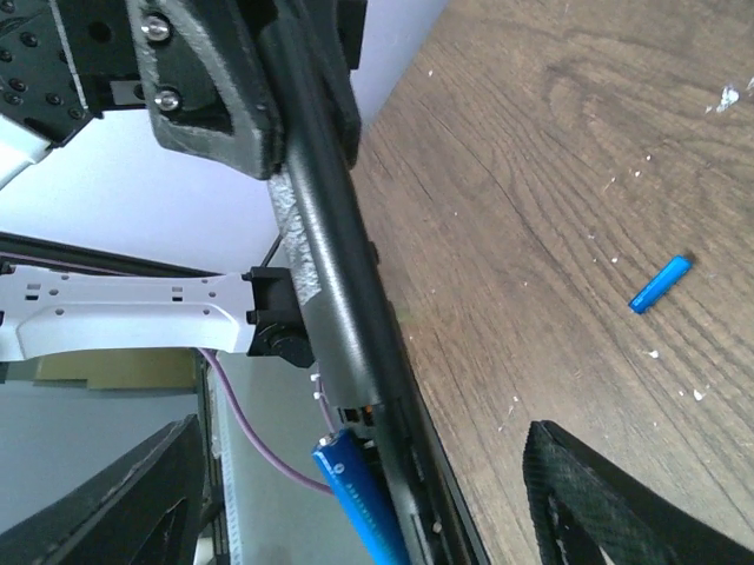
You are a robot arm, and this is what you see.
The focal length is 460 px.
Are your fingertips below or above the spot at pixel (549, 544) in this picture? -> above
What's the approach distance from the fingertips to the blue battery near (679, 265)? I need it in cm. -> 18.7 centimeters
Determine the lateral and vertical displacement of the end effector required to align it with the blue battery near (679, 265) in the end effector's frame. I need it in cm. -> right: 18.2 centimeters and down: 3.7 centimeters
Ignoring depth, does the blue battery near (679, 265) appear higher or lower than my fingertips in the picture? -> higher
